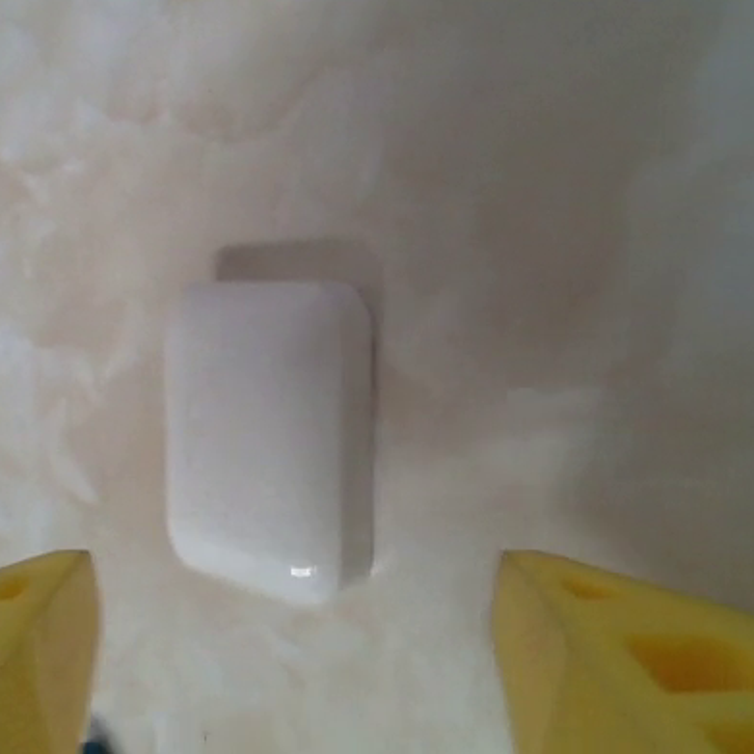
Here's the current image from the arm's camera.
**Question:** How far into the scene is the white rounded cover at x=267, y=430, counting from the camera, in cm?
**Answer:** Around 12 cm

